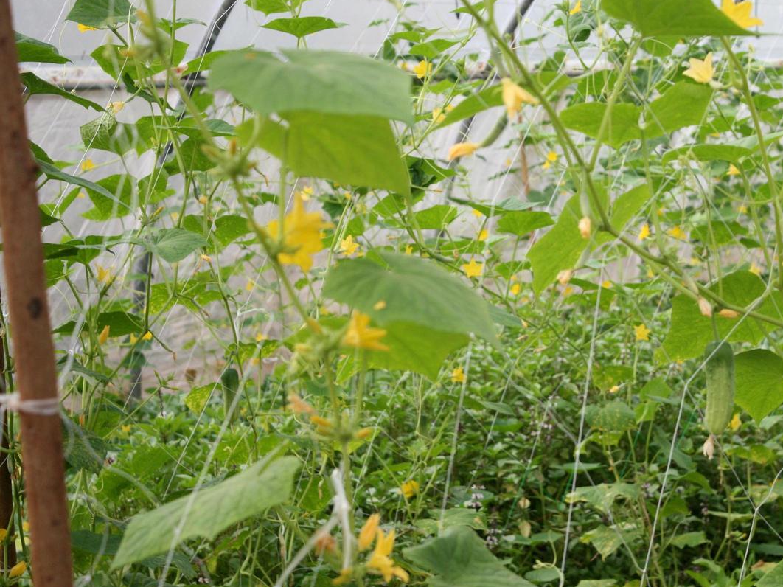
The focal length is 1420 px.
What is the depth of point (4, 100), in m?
1.04
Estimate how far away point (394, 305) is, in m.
1.03
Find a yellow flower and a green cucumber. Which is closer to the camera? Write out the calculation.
Yellow flower: at (299, 236), depth ~ 107.0 cm
Green cucumber: at (718, 387), depth ~ 135.7 cm
Compare the depths: 107.0 < 135.7
Closer: yellow flower
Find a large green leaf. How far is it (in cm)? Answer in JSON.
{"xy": [314, 83], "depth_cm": 100.0}
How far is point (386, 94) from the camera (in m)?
1.00
